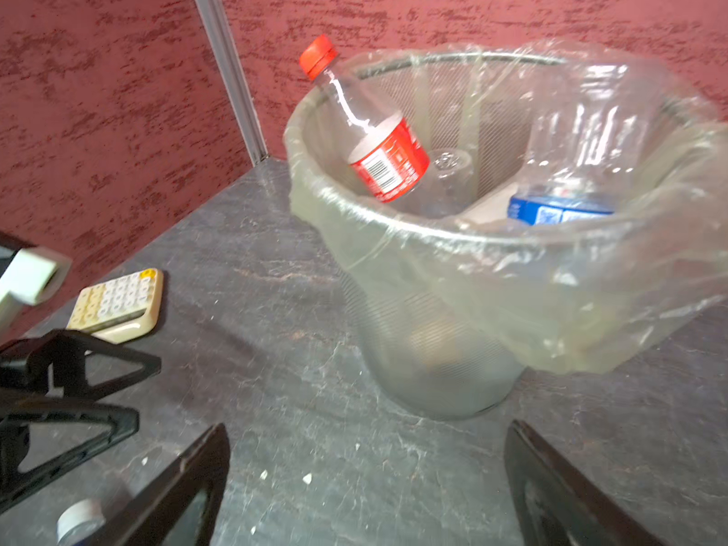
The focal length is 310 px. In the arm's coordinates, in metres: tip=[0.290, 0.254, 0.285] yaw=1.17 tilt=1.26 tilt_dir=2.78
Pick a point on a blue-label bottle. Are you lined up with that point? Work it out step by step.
Blue-label bottle: pixel (559, 208)
Going straight down, the gripper lands at: (394, 544)
Gap right in the picture ≈ 0.114 m
Gap up in the picture ≈ 0.112 m
Picture right, in the arm's axes = (cos(yaw), sin(yaw)) = (cos(1.17), sin(1.17)) = (0.390, 0.921)
Picture up, in the arm's axes = (-sin(yaw), cos(yaw)) = (-0.921, 0.390)
Move = gap right × picture right + gap up × picture up = 0.114 × (0.390, 0.921) + 0.112 × (-0.921, 0.390) = (-0.059, 0.149) m
Target = tip + move = (0.290, 0.254) + (-0.059, 0.149) = (0.231, 0.403) m
Distance to move = √((-0.059)² + 0.149²) = 0.160 m
Lined up (within 0.02 m)? 0.160 ≥ 0.02, so no
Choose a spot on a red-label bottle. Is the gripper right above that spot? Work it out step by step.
Red-label bottle: pixel (387, 163)
Going straight down, the gripper lands at: (394, 544)
Gap right in the picture ≈ 0.022 m (measured in the arm's xy plane; from this camera angle, the point appears left of the landing spot)
Gap up in the picture ≈ 0.210 m
Picture right, in the arm's axes = (cos(yaw), sin(yaw)) = (cos(1.17), sin(1.17)) = (0.390, 0.921)
Picture up, in the arm's axes = (-sin(yaw), cos(yaw)) = (-0.921, 0.390)
Move = gap right × picture right + gap up × picture up = 0.022 × (0.390, 0.921) + 0.210 × (-0.921, 0.390) = (-0.185, 0.102) m
Target = tip + move = (0.290, 0.254) + (-0.185, 0.102) = (0.105, 0.356) m
Distance to move = √((-0.185)² + 0.102²) = 0.211 m
Lined up (within 0.02 m)? 0.211 ≥ 0.02, so no
